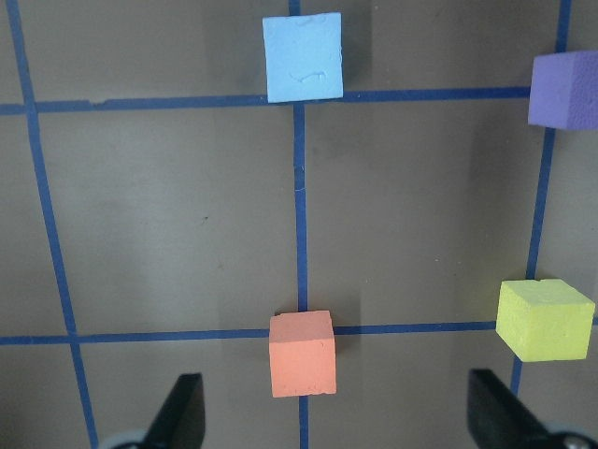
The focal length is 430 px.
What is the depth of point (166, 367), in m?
0.473
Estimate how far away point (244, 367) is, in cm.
47.5
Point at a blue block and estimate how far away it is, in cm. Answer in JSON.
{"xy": [304, 60], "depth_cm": 33.1}
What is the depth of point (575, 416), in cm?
50.1
